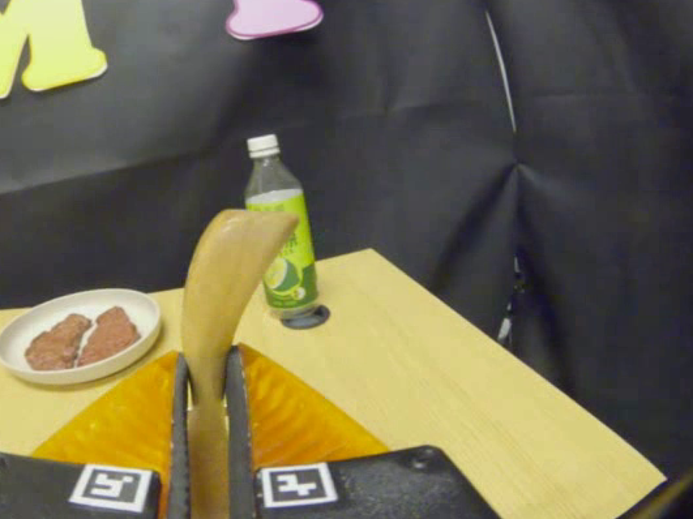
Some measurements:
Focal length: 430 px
Are the camera and point (252, 395) separated by more than 0.056 m? Return a boolean.
True
What depth would a depth sensor at the camera report for point (153, 464)? Use meters.
Around 0.074 m
Depth-wise, which is further back, point (423, 28) or point (377, 294)?
Point (423, 28)
What distance is point (448, 71) from the camera at? Use meters.
Around 0.745 m
Which is further into the scene, point (239, 382) or point (422, 80)?
Point (422, 80)
What distance is there between point (377, 294) and point (448, 71)? Use meters.
Around 0.535 m
